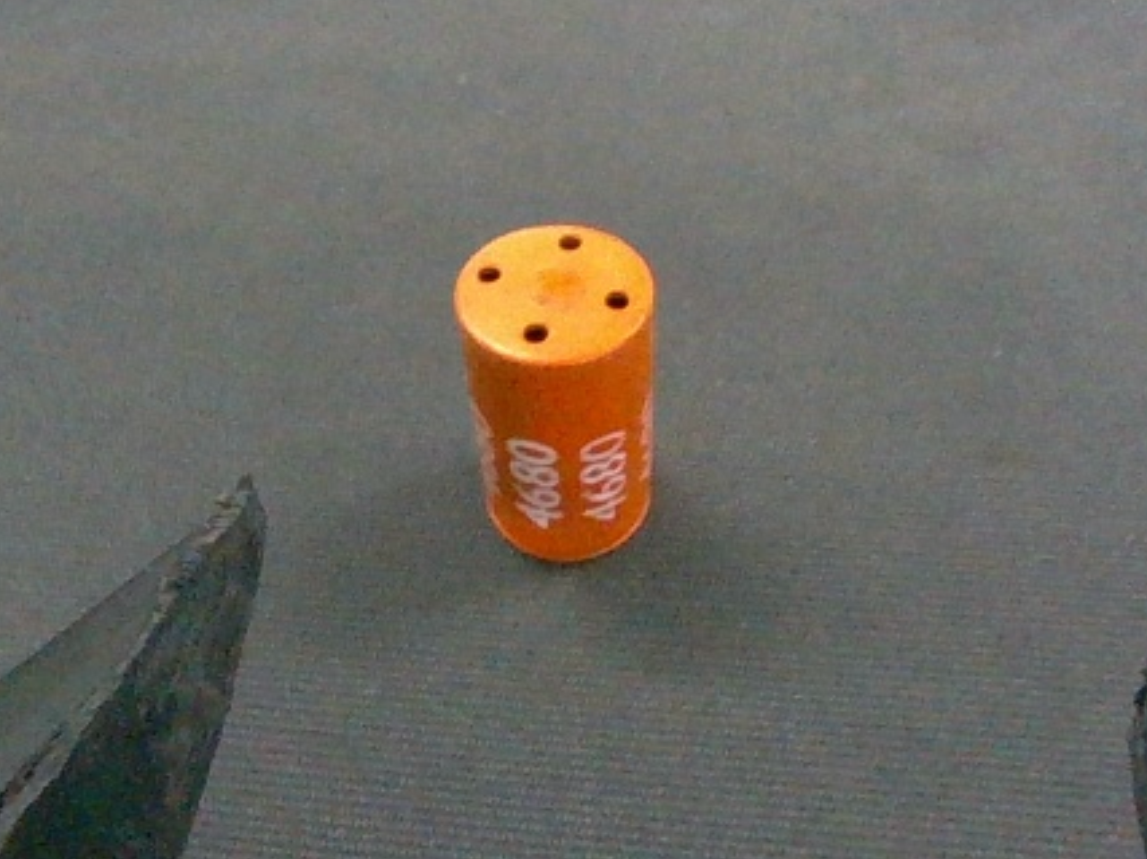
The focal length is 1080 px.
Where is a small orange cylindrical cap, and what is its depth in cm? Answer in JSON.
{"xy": [552, 299], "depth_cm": 23.8}
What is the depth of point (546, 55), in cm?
47.2
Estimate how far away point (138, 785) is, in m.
0.080
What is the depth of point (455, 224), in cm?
38.5
